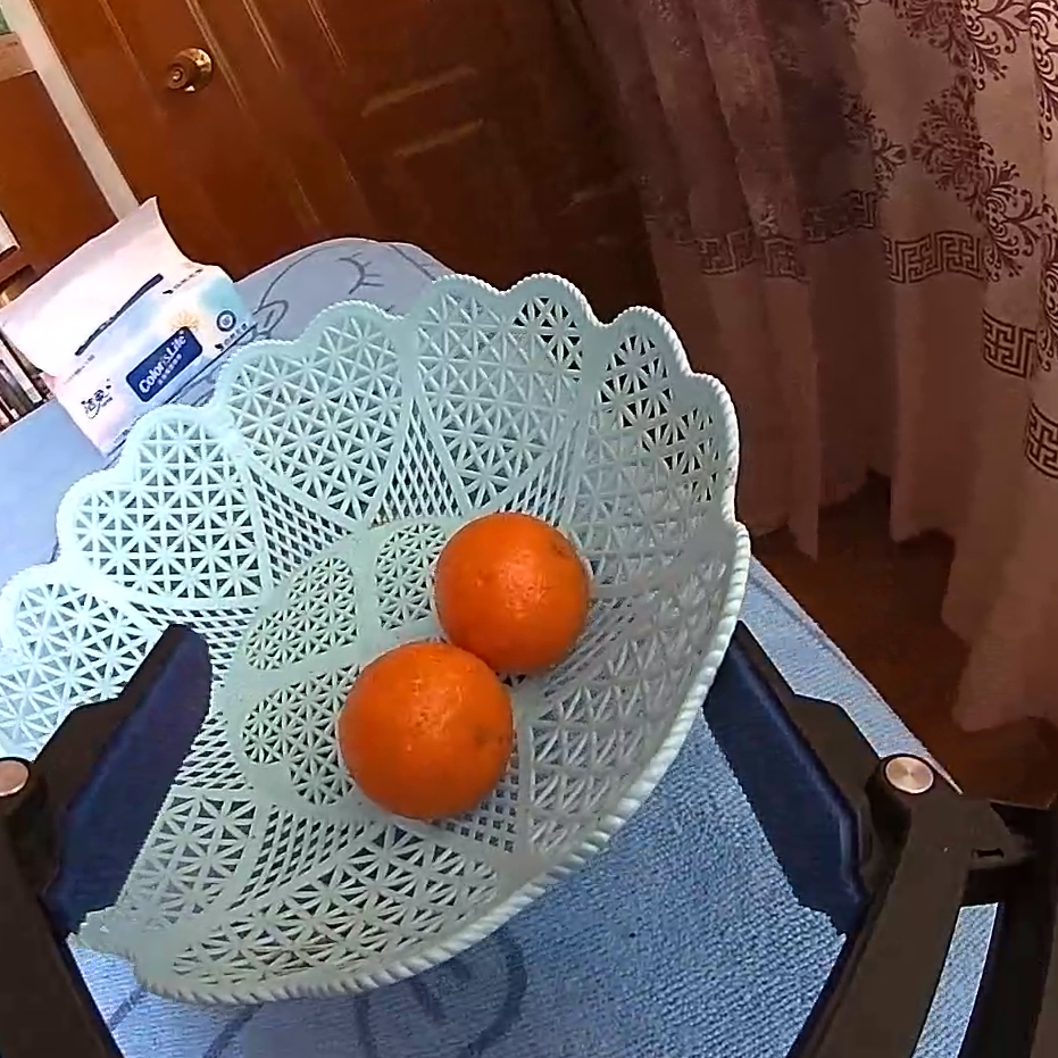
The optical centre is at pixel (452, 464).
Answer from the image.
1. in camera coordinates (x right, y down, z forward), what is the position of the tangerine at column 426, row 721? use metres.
(-0.004, 0.054, 0.130)
